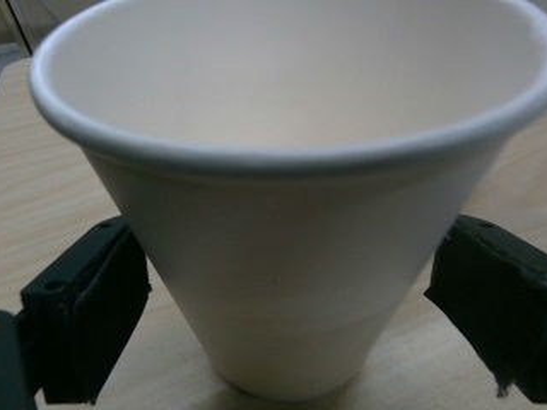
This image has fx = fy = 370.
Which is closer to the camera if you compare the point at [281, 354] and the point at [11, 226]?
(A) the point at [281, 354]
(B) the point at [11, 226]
A
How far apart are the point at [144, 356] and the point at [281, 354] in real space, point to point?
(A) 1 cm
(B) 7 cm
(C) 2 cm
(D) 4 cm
B
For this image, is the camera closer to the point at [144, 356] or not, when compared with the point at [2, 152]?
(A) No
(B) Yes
B
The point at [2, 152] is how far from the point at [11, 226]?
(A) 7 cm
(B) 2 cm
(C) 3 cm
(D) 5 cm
A
